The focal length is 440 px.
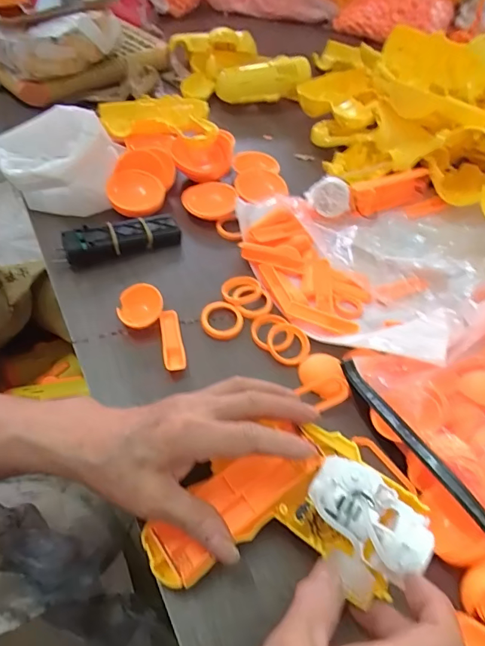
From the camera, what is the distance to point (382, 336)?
342mm

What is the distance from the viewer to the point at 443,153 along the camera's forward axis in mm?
503

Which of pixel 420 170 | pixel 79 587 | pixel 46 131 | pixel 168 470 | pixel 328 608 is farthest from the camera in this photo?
pixel 420 170

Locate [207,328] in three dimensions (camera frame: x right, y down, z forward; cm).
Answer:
(-3.0, 0.4, 36.9)

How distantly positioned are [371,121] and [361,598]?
1.676 ft

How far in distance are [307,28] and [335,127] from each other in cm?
48.3

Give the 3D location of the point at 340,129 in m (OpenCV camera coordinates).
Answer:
(0.122, -0.242, 0.547)

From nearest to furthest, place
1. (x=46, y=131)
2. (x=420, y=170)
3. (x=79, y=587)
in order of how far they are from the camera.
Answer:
(x=79, y=587) < (x=46, y=131) < (x=420, y=170)

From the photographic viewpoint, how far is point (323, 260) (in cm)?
41.4

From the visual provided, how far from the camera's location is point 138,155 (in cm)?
44.7

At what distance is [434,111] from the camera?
1.577 ft

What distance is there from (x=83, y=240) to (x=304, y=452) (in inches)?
10.67

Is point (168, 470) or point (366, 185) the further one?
point (366, 185)

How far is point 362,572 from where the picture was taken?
0.247 m

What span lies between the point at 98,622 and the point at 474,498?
0.269 metres

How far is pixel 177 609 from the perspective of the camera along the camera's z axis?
0.837 feet

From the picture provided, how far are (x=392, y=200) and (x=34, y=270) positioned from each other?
17.98 inches

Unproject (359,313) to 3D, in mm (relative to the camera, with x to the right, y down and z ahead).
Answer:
(104, -9, 397)

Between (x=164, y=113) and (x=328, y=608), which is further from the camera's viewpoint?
(x=164, y=113)

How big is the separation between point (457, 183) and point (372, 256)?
0.180 meters

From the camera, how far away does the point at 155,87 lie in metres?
0.608

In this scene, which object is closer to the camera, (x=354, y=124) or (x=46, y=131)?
(x=46, y=131)

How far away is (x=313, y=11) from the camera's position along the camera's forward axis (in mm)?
884
